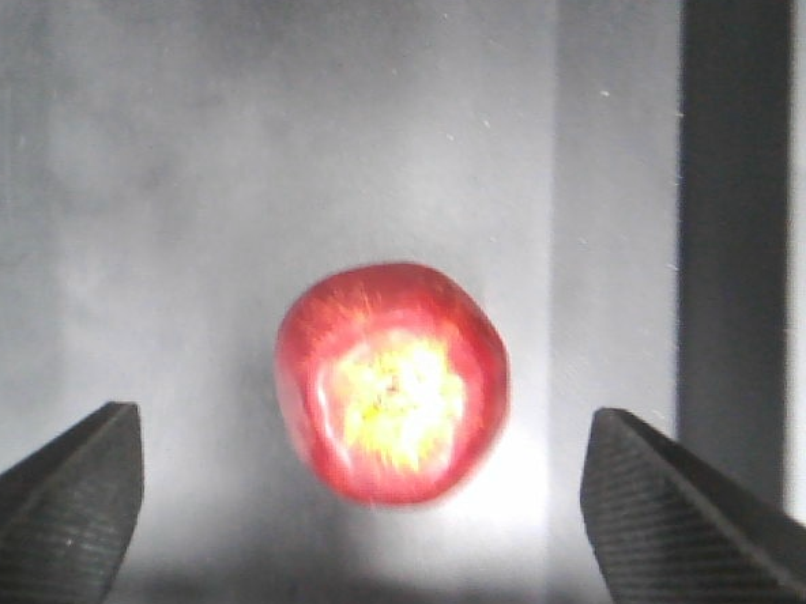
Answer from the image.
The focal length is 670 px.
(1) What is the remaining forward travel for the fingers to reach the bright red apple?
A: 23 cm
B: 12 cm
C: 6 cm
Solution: C
